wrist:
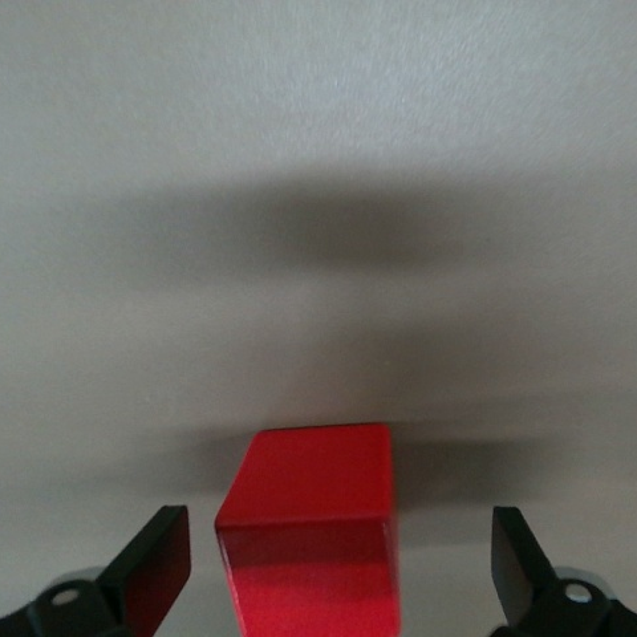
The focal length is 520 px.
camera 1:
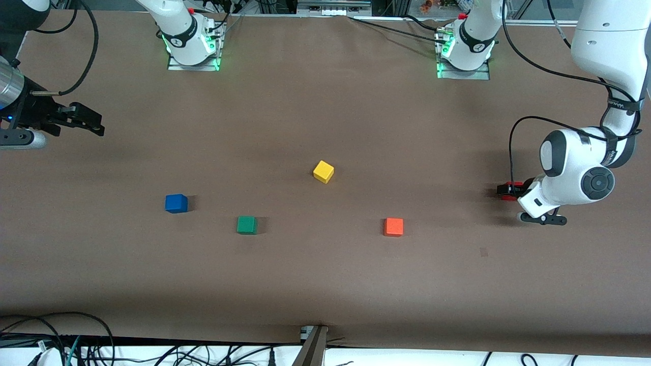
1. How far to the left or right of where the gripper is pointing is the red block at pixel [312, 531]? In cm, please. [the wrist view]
left: 0.6 cm
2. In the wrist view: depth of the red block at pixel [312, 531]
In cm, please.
about 13.2 cm
